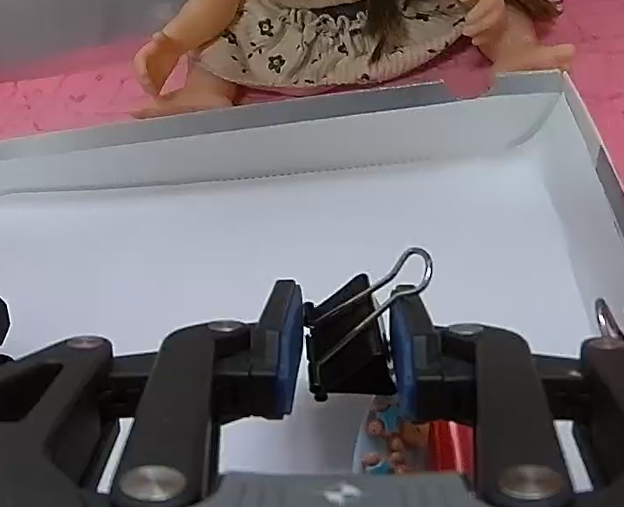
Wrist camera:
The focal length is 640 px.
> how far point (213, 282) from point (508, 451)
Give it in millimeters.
about 180 millimeters
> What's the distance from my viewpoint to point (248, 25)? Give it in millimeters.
about 343 millimeters
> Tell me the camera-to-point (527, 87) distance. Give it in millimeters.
about 237 millimeters
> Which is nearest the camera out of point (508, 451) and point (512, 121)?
point (508, 451)
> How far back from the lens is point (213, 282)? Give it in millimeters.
about 236 millimeters
